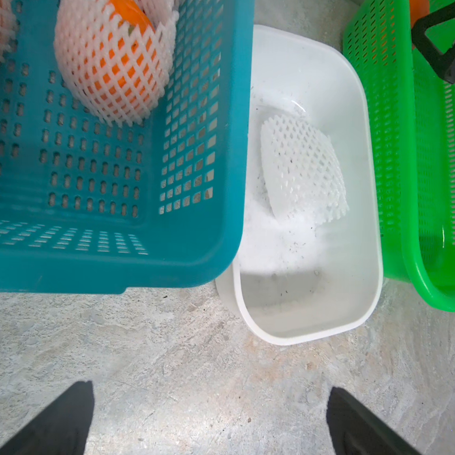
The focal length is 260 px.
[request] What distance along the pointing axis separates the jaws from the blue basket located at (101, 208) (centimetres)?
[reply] 14.4 cm
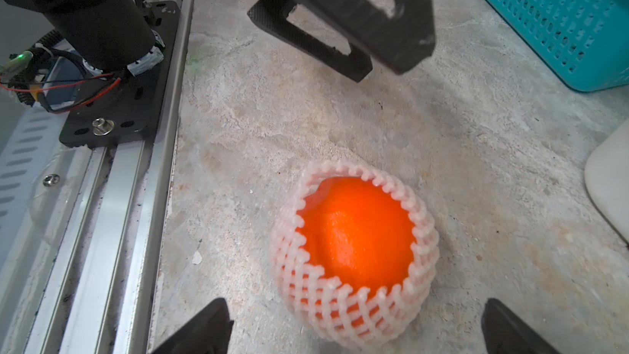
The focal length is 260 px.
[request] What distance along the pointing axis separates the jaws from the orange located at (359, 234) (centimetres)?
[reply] 2.9 cm
